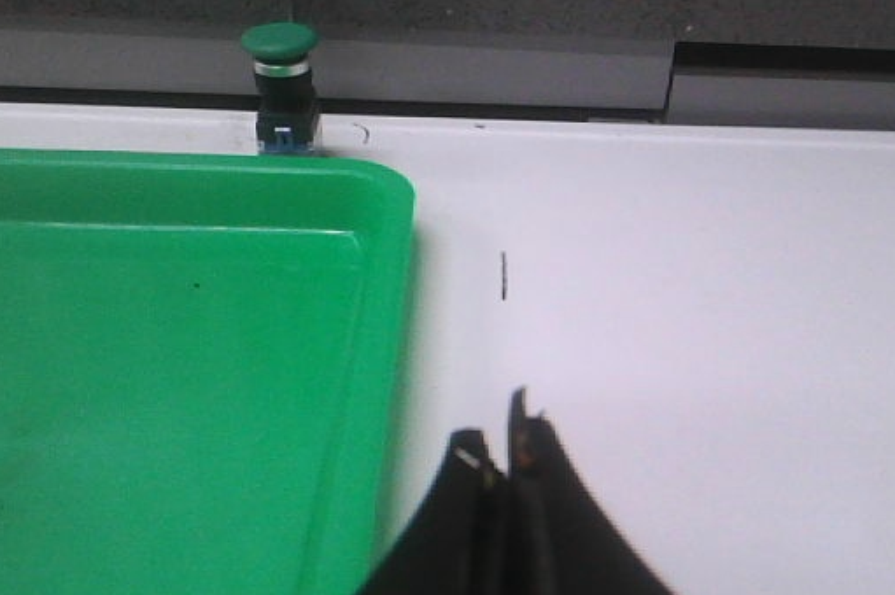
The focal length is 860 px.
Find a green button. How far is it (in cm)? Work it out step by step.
Pixel: (274, 41)
Opposite edges: (242, 43), (316, 43)
Apparent span = 316 − 242 = 74 px
Physical span ≈ 3.6 cm
Distance = focal length × physical span ÷ apparent span = 860 × 3.6 ÷ 74 = 41.8 cm
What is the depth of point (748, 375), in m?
0.348
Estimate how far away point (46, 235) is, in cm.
40.7
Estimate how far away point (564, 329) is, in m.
0.369
